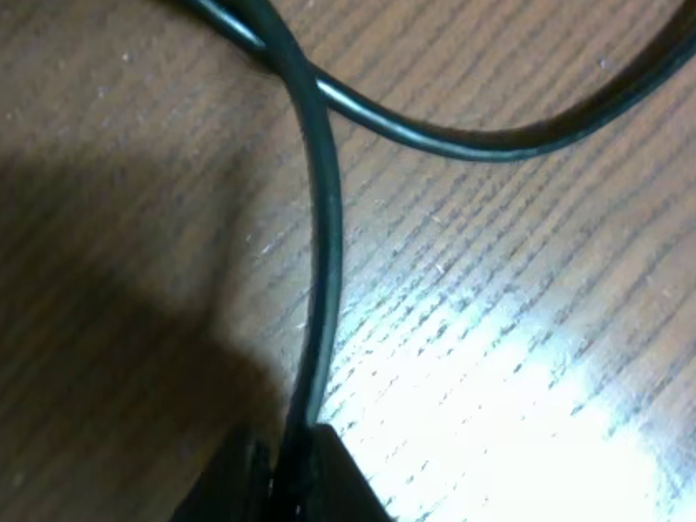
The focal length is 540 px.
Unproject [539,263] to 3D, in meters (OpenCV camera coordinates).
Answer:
(0.038, 0.001, 0.114)

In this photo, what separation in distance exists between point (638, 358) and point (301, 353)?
7.4 cm

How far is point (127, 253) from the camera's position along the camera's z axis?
0.092 m

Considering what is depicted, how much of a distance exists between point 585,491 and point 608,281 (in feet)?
0.150

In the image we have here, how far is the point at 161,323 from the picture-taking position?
3.73 inches

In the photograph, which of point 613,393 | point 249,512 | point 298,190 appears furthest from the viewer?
point 613,393

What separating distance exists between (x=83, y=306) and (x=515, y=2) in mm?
99

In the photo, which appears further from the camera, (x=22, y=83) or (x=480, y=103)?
(x=480, y=103)

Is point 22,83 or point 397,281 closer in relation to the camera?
point 22,83

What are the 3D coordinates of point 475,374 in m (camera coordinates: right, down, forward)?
(0.025, 0.023, 0.113)

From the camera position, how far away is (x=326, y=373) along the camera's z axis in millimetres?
99

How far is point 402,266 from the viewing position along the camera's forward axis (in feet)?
0.348

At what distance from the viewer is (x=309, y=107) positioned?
0.303 feet

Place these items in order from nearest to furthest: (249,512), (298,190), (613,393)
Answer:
(249,512)
(298,190)
(613,393)

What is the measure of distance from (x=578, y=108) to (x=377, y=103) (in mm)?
42

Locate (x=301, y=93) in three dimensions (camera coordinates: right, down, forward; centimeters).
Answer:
(-0.8, -2.8, 9.2)

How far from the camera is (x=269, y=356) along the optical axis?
0.101m

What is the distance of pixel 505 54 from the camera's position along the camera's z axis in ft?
0.354

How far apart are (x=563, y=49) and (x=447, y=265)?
0.158 feet

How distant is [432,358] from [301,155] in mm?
47

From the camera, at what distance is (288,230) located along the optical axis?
10.0cm

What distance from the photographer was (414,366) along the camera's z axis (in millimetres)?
109
